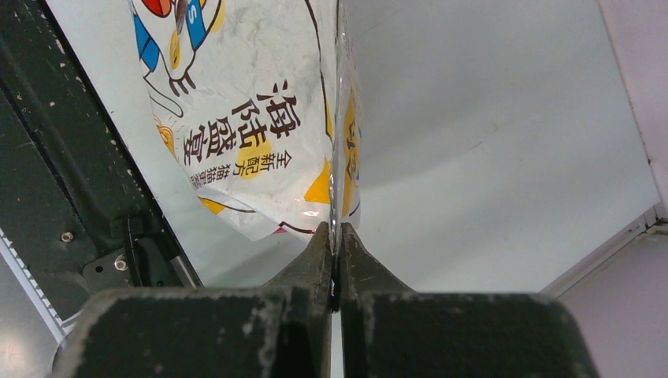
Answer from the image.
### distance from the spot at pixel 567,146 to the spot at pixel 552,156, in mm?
34

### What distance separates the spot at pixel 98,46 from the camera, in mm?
333

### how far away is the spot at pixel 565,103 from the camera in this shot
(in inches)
20.4

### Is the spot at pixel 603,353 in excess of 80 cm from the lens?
No.

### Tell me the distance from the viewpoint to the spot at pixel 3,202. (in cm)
30.8

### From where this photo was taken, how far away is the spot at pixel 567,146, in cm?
52.0

